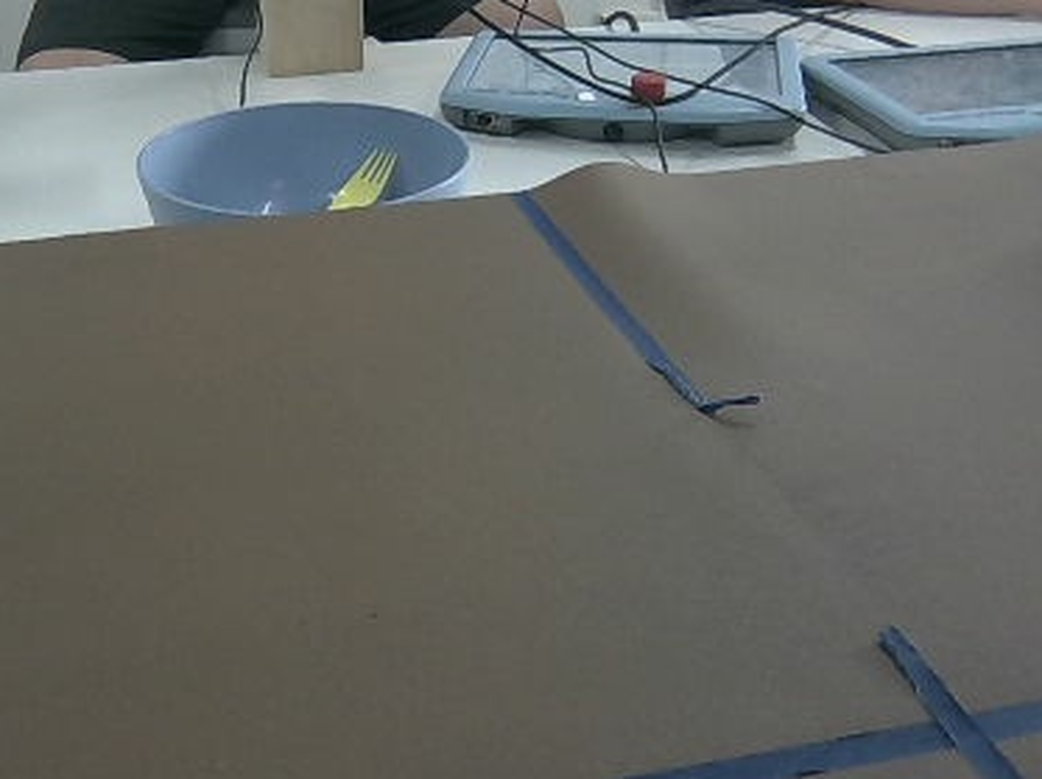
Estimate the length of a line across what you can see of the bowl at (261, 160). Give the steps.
True size ≈ 19.6 cm
Edge pixels: (137, 171), (466, 144)
Size in pixels = sqrt((466 - 137)^2 + (171 - 144)^2) = 330 px
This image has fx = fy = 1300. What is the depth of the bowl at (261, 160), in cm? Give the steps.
Depth = focal length * true size / size in pixels = 1300 * 19.6 / 330 = 77.2 cm
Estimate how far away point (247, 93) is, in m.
1.181
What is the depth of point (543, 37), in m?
1.217
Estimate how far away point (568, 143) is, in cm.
104.4
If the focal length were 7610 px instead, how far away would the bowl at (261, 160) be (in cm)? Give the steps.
Depth = focal length * true size / size in pixels = 7610 * 19.6 / 330 = 452.0 cm
